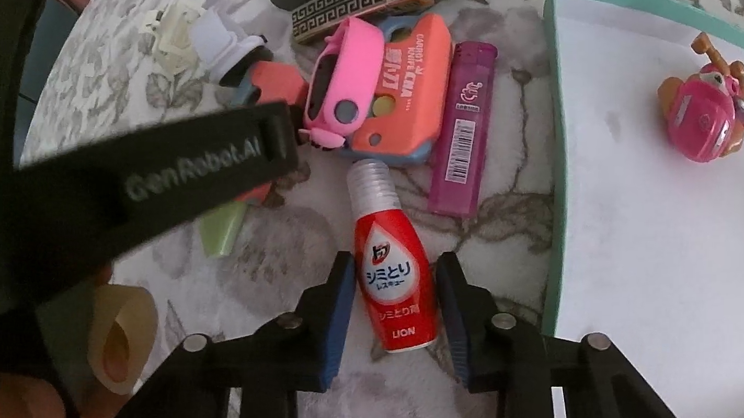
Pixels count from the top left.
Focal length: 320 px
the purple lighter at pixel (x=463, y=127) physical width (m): 0.019
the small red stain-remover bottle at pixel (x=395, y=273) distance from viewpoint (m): 0.108
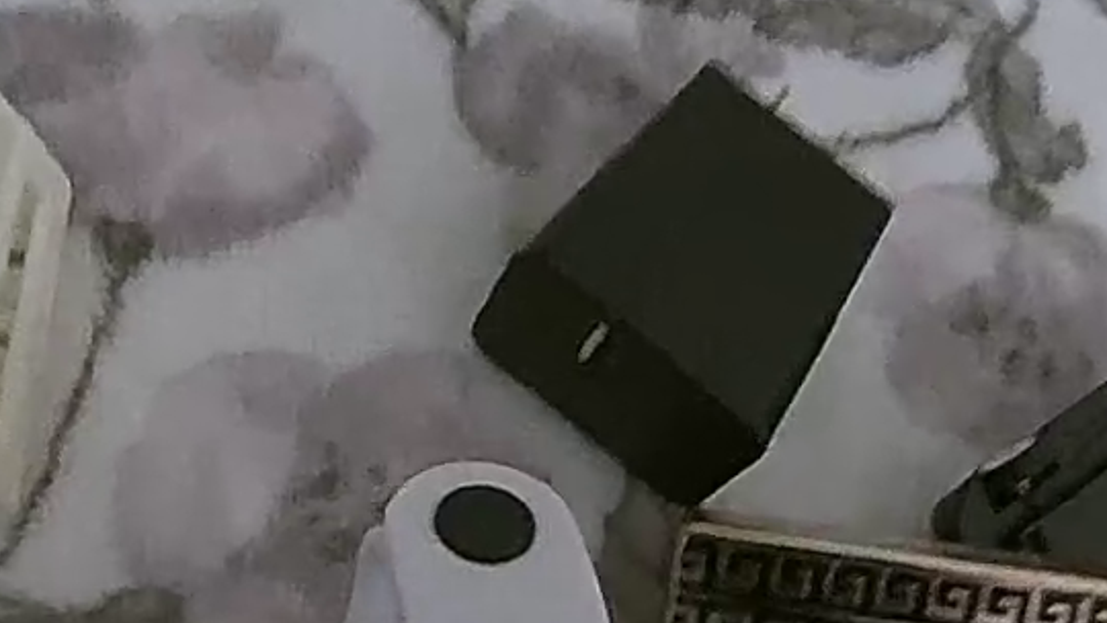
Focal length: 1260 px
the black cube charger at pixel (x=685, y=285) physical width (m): 0.055
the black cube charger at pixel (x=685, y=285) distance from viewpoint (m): 0.167
